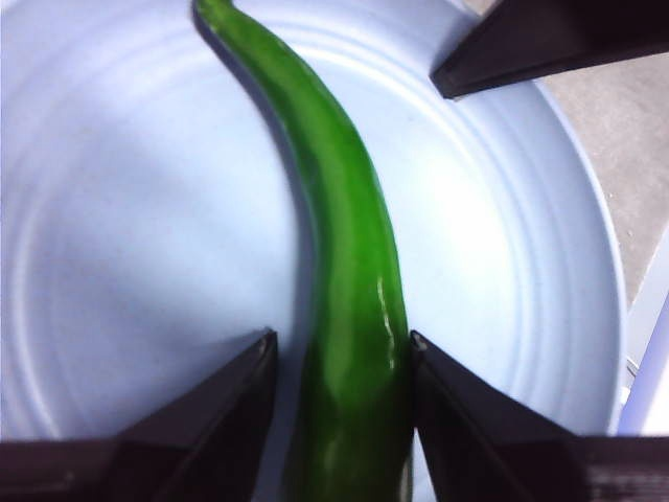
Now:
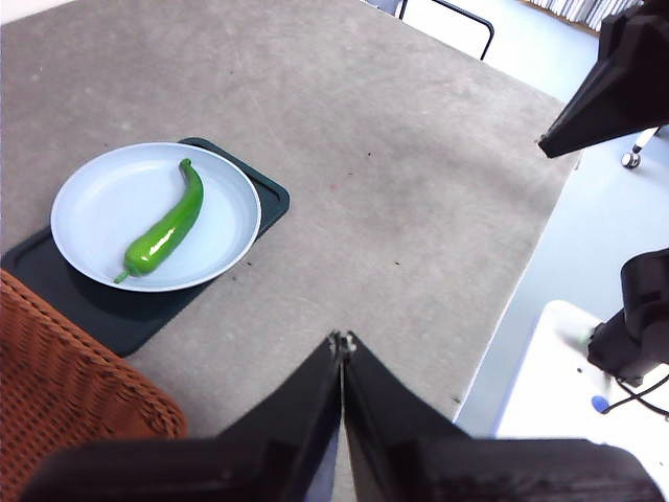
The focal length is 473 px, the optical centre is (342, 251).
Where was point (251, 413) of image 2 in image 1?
on the gripper
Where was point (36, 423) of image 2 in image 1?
out of view
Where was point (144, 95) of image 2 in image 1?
out of view
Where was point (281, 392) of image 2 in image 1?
on the gripper
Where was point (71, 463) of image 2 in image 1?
on the gripper
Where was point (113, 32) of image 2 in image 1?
out of view
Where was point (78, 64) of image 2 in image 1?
out of view
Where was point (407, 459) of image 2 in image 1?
on the gripper
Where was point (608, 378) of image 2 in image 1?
out of view
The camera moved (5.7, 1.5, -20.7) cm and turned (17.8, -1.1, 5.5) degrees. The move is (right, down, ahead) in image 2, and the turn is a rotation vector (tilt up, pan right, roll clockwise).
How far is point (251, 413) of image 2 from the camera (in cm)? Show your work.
Match in image 1: it moves with the camera, so can't triangulate
Depth by eye ≈ 8.8 cm
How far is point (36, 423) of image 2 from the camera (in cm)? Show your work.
Match in image 1: out of view, so can't triangulate
Depth by eye ≈ 37.0 cm
